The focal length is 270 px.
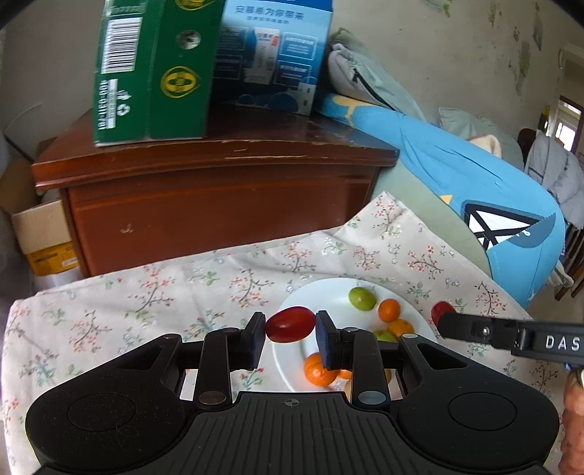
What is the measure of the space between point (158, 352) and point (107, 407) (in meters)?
0.039

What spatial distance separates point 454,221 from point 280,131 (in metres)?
0.273

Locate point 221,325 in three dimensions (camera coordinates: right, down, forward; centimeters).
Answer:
(-7.9, 7.9, 28.5)

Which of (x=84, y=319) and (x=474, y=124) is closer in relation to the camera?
(x=84, y=319)

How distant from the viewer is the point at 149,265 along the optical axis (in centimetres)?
31.1

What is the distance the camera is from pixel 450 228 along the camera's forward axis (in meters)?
0.350

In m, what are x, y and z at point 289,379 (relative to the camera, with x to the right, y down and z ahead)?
(-0.004, 0.118, 0.236)

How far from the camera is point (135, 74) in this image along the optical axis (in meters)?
0.173

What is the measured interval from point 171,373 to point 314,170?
327mm

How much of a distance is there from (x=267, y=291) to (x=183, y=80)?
25.5cm

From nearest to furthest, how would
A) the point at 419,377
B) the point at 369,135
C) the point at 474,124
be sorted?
1. the point at 419,377
2. the point at 369,135
3. the point at 474,124

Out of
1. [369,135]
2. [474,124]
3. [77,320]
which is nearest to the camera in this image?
[77,320]

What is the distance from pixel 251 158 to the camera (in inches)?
11.13

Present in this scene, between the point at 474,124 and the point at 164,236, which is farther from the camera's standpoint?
the point at 474,124

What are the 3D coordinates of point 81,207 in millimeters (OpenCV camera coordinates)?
(-224, -48, 222)

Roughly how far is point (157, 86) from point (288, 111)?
1.143 ft

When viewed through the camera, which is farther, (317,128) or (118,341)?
(317,128)

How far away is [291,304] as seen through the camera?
0.313 meters

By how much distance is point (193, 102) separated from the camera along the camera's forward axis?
21.6cm

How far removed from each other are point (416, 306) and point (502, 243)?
0.513ft

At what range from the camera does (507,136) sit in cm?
114.8

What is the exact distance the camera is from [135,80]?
0.577 feet

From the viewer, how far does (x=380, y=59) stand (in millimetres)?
710
